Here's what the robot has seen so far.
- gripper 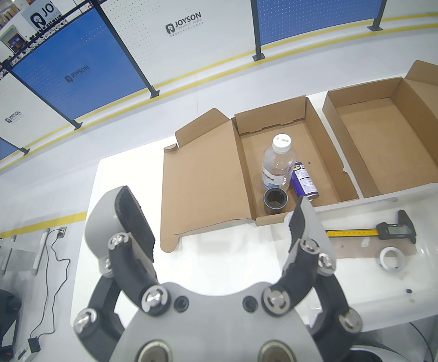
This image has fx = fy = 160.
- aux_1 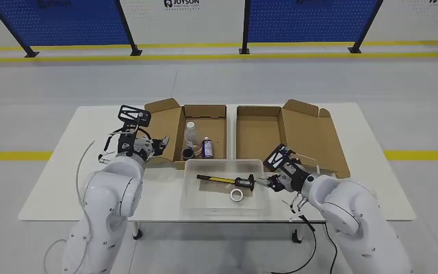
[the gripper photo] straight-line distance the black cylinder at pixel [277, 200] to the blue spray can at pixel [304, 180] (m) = 0.08
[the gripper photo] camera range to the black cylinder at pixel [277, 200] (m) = 0.37
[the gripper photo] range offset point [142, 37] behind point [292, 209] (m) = 1.35
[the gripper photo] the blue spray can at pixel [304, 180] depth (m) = 0.37
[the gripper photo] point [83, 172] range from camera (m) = 2.03
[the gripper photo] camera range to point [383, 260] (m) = 0.31
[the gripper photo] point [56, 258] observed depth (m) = 1.53
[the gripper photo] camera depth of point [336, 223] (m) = 0.36
